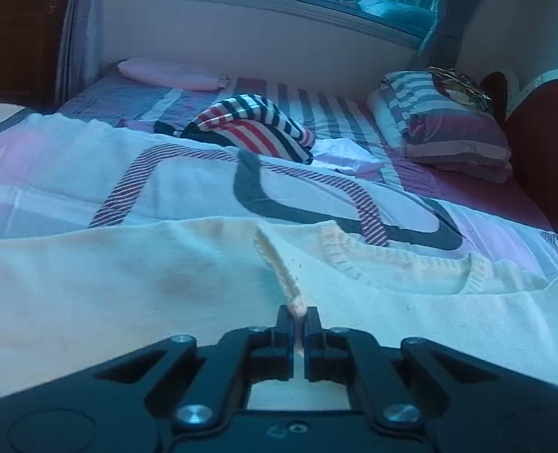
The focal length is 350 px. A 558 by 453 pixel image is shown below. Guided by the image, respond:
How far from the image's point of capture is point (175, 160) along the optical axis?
1.168 ft

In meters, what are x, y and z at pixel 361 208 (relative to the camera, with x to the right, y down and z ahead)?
(0.086, -0.019, 0.358)

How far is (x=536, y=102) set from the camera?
1.205 metres

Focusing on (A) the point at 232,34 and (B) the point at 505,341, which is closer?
(B) the point at 505,341

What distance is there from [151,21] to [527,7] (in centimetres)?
204.1

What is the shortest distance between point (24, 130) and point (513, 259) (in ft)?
2.001

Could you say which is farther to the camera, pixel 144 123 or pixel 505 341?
pixel 144 123

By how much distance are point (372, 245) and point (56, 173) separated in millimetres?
308

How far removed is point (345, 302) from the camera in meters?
0.232

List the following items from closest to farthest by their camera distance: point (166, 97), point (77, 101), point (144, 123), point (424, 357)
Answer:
point (424, 357), point (144, 123), point (77, 101), point (166, 97)

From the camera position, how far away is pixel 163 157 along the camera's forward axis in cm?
35.4

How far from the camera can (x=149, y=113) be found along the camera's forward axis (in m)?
1.123

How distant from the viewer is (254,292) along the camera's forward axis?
22.9cm

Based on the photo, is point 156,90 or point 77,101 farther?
point 156,90

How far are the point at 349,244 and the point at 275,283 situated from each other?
8.9cm

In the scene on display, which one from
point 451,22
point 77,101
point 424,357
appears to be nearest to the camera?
point 424,357

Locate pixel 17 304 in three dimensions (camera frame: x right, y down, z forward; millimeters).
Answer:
(-162, 46, 167)

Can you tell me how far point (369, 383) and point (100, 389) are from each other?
0.199 feet

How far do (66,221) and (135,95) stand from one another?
1.187 meters

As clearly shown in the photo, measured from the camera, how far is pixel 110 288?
20.0 cm

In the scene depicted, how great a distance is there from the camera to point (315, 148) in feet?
3.445

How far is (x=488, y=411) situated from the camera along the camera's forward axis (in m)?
0.053

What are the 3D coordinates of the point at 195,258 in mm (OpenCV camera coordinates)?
(-59, 22, 242)
